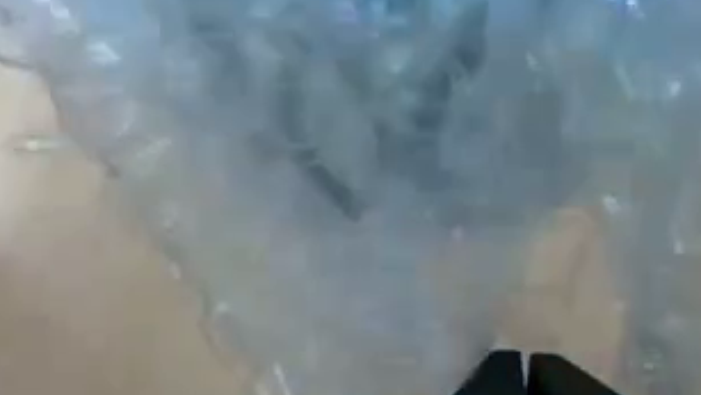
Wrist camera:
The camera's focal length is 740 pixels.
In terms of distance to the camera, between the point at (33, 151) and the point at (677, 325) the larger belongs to the point at (33, 151).
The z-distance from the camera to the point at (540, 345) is 9.7 in.
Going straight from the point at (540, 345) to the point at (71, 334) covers 6.2 in.
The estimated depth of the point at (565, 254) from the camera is 10.7 in.
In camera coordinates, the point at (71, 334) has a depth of 10.3 in.
